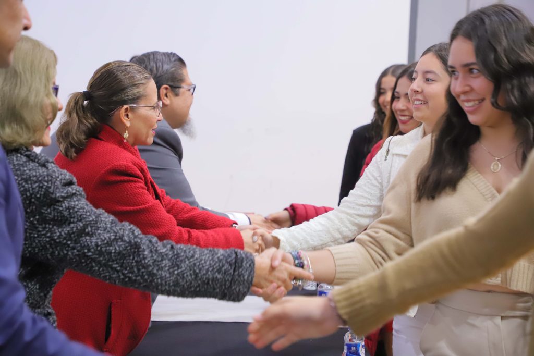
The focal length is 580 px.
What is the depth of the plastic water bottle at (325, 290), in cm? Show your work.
Opposite edges: (317, 288), (333, 288)
True size ≈ 7.5 cm
Size in pixels = 333 - 317 = 16 px
Distance = focal length * true size / size in pixels = 580 * 7.5 / 16 = 271.9 cm
